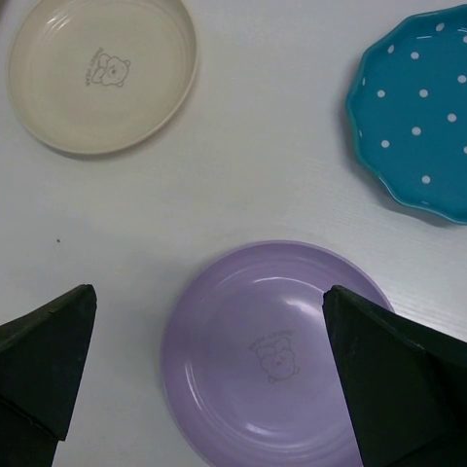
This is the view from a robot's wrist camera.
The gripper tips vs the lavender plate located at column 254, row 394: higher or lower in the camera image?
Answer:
higher
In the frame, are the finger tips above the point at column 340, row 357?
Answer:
yes
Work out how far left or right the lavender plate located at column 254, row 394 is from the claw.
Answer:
right: 37 mm
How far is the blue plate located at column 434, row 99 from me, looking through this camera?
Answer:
340 mm
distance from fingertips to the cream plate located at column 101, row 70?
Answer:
333 mm
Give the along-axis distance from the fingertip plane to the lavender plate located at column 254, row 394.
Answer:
31 mm
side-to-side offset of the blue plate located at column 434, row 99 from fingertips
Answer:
right: 202 mm
